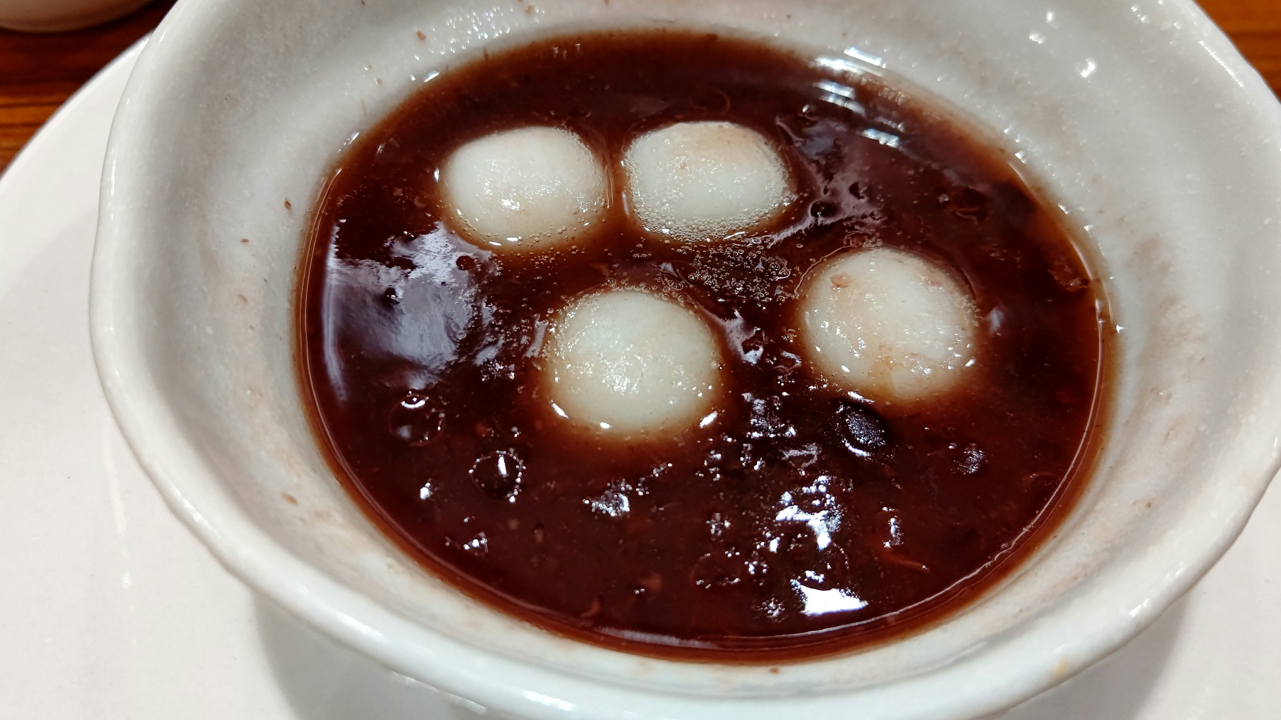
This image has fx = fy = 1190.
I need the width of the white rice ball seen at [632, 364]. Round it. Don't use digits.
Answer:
Two centimetres
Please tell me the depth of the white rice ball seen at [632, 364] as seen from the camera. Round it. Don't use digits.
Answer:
Fourteen centimetres
